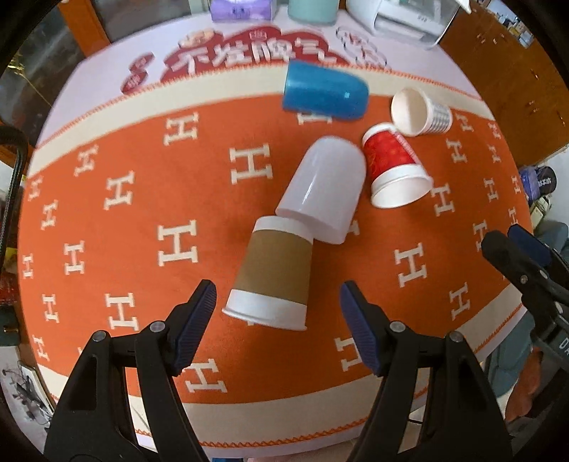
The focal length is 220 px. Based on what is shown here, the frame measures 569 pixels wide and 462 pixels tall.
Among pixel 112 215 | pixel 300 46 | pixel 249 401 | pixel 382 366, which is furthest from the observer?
pixel 300 46

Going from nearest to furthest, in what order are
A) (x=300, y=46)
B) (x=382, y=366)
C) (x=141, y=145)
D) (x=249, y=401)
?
(x=382, y=366) < (x=249, y=401) < (x=141, y=145) < (x=300, y=46)

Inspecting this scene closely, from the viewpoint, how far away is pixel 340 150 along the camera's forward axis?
196mm

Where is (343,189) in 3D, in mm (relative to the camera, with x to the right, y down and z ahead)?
(57, -30, 189)

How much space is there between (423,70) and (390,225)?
429mm

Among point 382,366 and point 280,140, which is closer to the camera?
point 382,366

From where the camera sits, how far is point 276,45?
1.012 feet

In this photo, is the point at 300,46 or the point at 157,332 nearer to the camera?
the point at 157,332

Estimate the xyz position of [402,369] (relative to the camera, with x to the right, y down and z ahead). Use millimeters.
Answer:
(41, 48, 52)

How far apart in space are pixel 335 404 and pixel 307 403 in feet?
0.12

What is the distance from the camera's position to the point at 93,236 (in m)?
0.21

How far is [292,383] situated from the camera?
0.637 feet

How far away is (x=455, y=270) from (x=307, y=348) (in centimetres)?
23.4

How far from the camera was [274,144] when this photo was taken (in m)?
0.25

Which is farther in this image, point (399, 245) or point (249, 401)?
point (399, 245)

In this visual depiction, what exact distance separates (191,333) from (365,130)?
0.30 m

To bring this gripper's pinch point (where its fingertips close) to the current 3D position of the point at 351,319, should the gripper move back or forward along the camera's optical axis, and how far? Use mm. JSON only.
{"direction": "back", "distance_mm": 33}

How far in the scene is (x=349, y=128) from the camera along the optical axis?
10.51 inches

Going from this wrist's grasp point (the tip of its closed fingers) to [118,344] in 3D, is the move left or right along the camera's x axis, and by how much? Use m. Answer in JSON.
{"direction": "left", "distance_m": 0.068}

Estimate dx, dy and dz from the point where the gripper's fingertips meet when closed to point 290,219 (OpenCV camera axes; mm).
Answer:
(9, -38, 49)

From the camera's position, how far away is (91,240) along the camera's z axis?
0.692ft

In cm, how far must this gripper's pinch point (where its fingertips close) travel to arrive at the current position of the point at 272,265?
3.1

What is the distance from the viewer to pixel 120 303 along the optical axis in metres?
0.20

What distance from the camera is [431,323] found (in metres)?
0.21

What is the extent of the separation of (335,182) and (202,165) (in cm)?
15.4

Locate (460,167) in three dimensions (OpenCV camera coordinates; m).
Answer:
(0.314, -0.098, 0.273)

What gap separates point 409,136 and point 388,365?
0.33m
